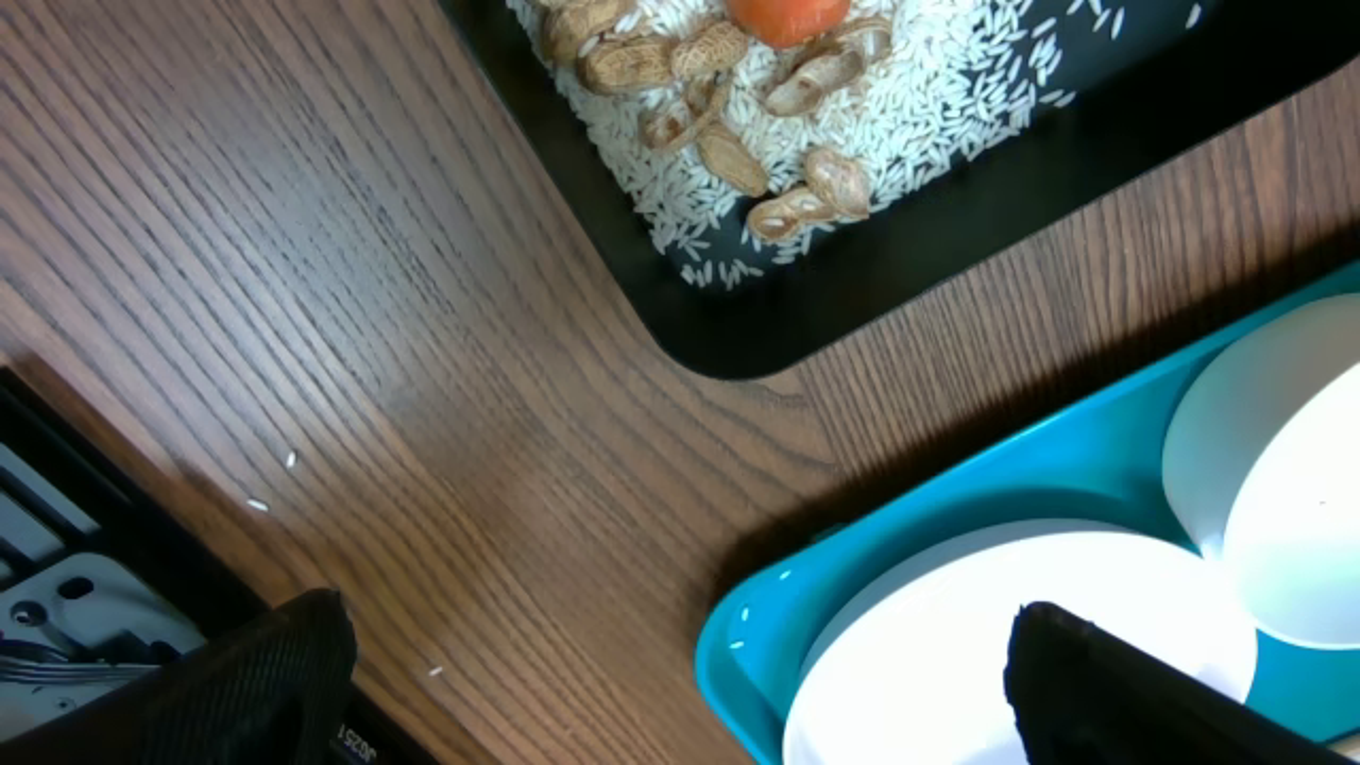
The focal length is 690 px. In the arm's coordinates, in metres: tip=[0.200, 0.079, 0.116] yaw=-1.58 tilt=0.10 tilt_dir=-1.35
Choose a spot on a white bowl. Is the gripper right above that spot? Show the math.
White bowl: pixel (1263, 436)
Spot straight below the gripper: (642, 324)
Error right in the image ~ 0.173 m
Error up in the image ~ -0.021 m
Image right, in the arm's axes = (cos(yaw), sin(yaw)) = (cos(-1.58), sin(-1.58)) = (-0.009, -1.000)
Image up, in the arm's axes = (-sin(yaw), cos(yaw)) = (1.000, -0.009)
Move = error right * image right + error up * image up = 0.173 * (-0.009, -1.000) + (-0.021) * (1.000, -0.009) = (-0.023, -0.173) m
New position = tip + move = (0.200, 0.079) + (-0.023, -0.173) = (0.177, -0.094) m
Length of the move = sqrt((-0.023)**2 + (-0.173)**2) = 0.175 m
Lined up (within 0.02 m)? 0.175 >= 0.02, so no
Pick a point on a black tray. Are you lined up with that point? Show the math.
Black tray: pixel (1174, 83)
Spot straight below the gripper: (642, 324)
Error right in the image ~ 0.135 m
Error up in the image ~ 0.069 m
Image right, in the arm's axes = (cos(yaw), sin(yaw)) = (cos(-1.58), sin(-1.58)) = (-0.009, -1.000)
Image up, in the arm's axes = (-sin(yaw), cos(yaw)) = (1.000, -0.009)
Move = error right * image right + error up * image up = 0.135 * (-0.009, -1.000) + 0.069 * (1.000, -0.009) = (0.068, -0.136) m
New position = tip + move = (0.200, 0.079) + (0.068, -0.136) = (0.268, -0.057) m
Length of the move = sqrt(0.068**2 + (-0.136)**2) = 0.152 m
Lined up (within 0.02 m)? 0.152 >= 0.02, so no
